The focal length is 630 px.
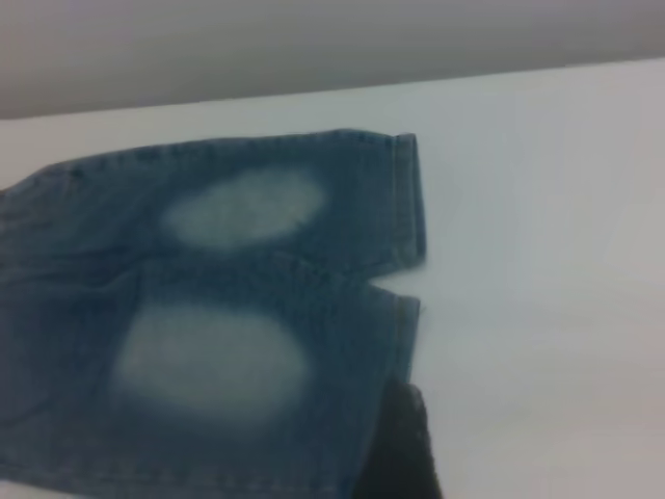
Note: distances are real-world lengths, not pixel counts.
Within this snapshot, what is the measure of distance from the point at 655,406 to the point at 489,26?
498 millimetres

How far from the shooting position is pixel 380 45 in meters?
0.796

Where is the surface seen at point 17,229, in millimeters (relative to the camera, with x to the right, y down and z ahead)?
(-332, -28, 683)

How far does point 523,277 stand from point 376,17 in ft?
1.314

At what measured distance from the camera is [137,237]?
0.636 meters

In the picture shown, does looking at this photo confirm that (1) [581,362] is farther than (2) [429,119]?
No

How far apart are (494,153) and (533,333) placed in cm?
21.4

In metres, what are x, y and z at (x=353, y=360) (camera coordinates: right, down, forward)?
(0.021, 0.084, 0.502)

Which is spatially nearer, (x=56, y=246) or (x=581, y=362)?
(x=581, y=362)

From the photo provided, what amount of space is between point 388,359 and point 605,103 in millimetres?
371

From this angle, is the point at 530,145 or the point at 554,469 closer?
the point at 554,469

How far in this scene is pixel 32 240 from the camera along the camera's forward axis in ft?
2.176

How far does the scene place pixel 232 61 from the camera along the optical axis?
2.738 feet

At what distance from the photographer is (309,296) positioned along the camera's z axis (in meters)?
0.543

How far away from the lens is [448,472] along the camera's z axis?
91 millimetres

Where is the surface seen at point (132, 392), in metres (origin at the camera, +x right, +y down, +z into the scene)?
(-0.159, 0.112, 0.519)

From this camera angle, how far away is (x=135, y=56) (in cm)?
84.3

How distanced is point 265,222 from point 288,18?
0.311 metres

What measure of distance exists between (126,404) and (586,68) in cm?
58.1

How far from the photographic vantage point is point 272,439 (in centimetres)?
47.3

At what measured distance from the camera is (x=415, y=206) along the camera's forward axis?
1.961 ft
